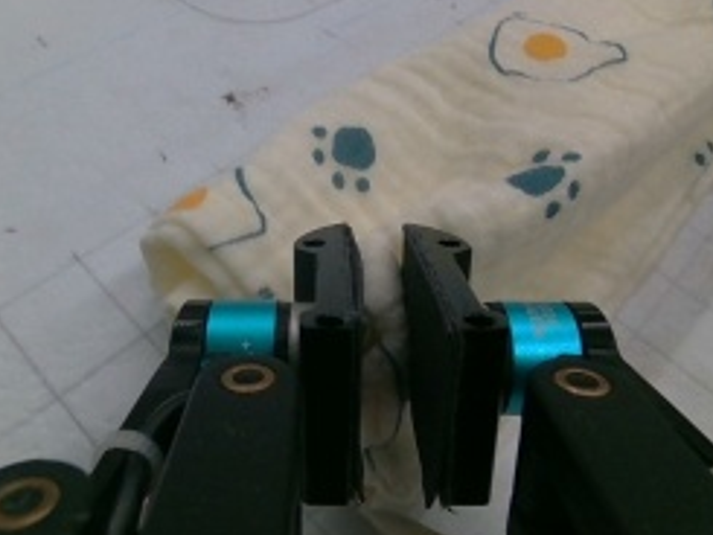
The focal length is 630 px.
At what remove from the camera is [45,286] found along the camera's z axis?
128mm

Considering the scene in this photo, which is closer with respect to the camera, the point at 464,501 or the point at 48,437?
the point at 464,501

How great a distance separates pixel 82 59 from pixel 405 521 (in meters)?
0.144

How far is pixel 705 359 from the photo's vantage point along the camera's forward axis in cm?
14.5

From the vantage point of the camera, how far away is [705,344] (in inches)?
5.79

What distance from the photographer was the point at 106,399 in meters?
0.117

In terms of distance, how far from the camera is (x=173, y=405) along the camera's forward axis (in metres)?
0.073

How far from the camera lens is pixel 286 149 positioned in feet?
0.390

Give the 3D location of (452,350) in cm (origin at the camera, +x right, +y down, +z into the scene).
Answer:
(1.1, 1.0, 7.7)

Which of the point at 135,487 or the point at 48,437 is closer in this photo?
the point at 135,487

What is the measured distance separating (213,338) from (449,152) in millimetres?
74

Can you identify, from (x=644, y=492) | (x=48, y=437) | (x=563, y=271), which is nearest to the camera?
(x=644, y=492)

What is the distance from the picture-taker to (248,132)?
16.1cm

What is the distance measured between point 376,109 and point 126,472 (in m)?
0.095

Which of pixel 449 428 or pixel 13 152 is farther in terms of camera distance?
pixel 13 152

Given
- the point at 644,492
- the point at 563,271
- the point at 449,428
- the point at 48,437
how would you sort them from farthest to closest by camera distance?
1. the point at 563,271
2. the point at 48,437
3. the point at 449,428
4. the point at 644,492

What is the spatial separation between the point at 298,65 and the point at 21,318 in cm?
10.2

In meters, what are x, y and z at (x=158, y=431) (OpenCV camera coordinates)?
(-0.022, 0.018, 0.069)

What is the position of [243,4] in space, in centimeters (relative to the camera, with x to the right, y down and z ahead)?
(-3.5, -8.2, 19.2)

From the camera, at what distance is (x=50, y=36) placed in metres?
0.171

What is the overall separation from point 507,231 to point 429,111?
35mm

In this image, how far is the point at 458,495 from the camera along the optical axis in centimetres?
8.2

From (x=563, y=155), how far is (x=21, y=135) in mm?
126
